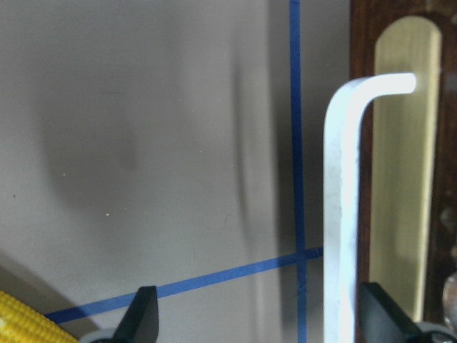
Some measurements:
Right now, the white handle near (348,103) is 9.6cm from the gripper tips.
